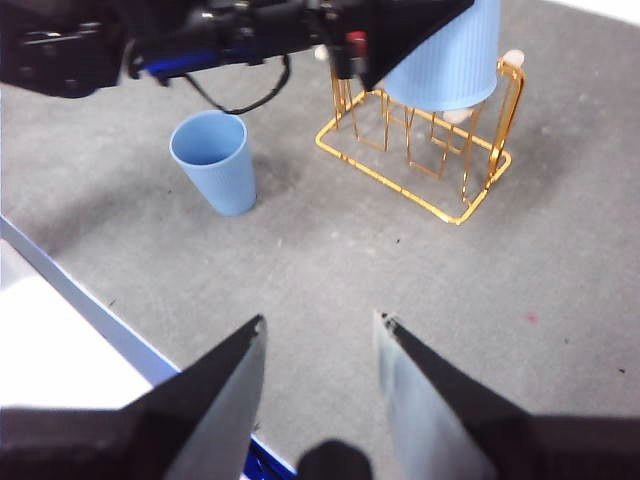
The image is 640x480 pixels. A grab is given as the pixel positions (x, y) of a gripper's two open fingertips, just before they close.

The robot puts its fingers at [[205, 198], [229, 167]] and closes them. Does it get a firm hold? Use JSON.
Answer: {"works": false, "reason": "slips"}

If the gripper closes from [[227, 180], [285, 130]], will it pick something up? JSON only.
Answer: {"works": false, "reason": "finger_hits_object"}

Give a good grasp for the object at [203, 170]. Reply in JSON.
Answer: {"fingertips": [[178, 172], [254, 141]]}

